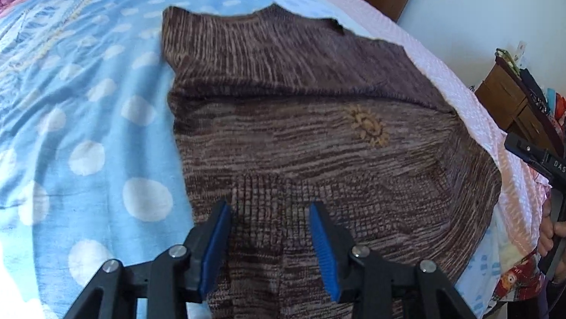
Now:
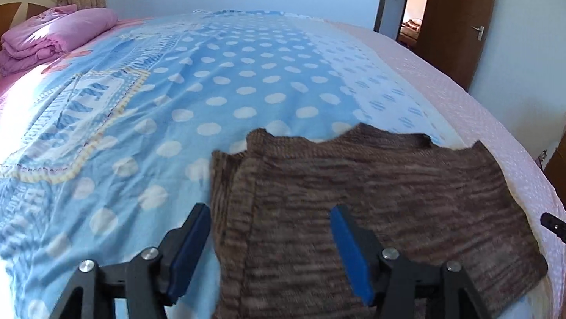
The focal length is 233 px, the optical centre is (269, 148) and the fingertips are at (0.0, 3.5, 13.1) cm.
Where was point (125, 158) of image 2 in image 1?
[86, 37]
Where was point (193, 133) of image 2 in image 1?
[140, 18]
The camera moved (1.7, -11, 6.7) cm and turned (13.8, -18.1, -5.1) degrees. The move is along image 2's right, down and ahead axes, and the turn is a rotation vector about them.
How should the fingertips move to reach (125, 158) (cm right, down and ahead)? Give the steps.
In image 1: (86, 37)
Lens distortion: too large to triangulate
Estimated depth ≈ 22.9 cm
Right of the camera ≈ -16.4 cm
Down from the camera ≈ 1.1 cm
From the fingertips = (right, down, depth) - fingertips = (-16.4, 1.1, 22.9) - (0.0, 3.5, 13.1) = (-16.4, -2.4, 9.8) cm
Between the fingers? no
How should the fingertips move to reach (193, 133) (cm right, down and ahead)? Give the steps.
In image 1: (140, 18)
Lens distortion: too large to triangulate
Estimated depth ≈ 28.0 cm
Right of the camera ≈ -9.5 cm
Down from the camera ≈ -1.9 cm
From the fingertips = (right, down, depth) - fingertips = (-9.5, -1.9, 28.0) - (0.0, 3.5, 13.1) = (-9.5, -5.4, 14.9) cm
Between the fingers? no
